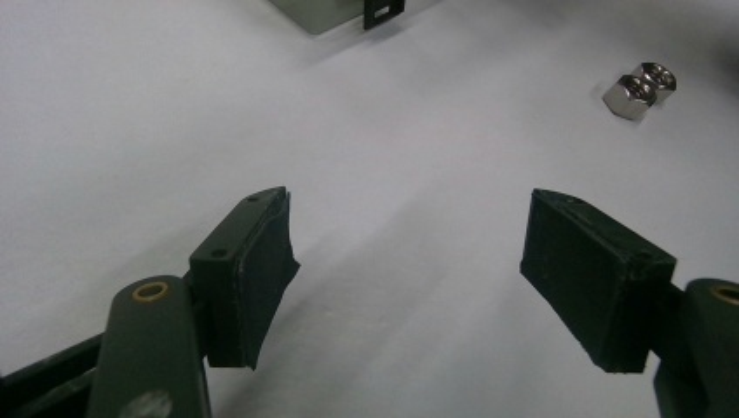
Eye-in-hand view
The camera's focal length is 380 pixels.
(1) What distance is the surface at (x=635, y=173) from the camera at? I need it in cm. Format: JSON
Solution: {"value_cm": 18.1}
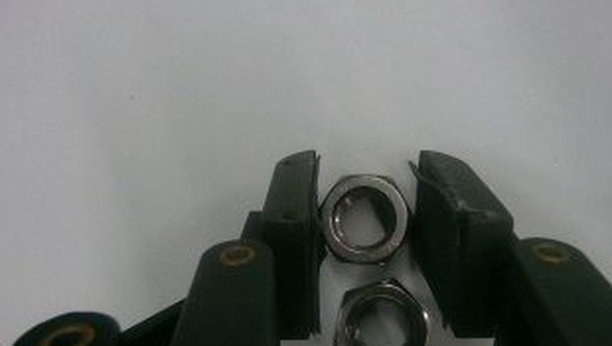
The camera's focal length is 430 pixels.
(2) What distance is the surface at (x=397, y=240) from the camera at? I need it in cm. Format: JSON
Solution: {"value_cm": 8.6}
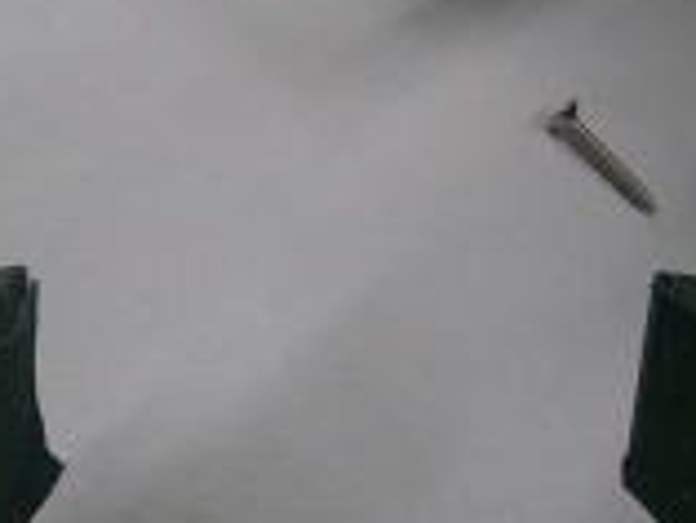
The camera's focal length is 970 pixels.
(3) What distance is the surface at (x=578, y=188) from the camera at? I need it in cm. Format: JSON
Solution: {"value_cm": 17.7}
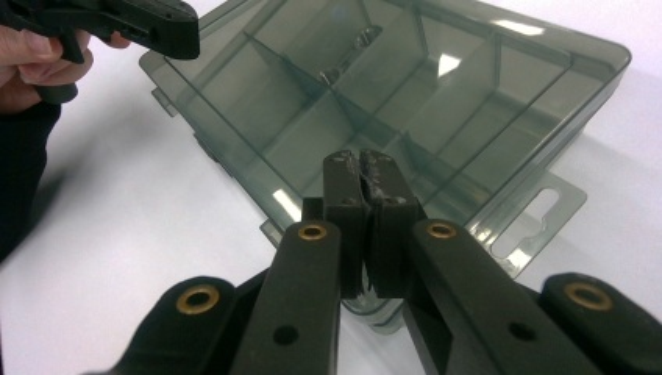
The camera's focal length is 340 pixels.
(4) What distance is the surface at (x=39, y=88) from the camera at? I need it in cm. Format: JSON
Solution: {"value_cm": 23.4}
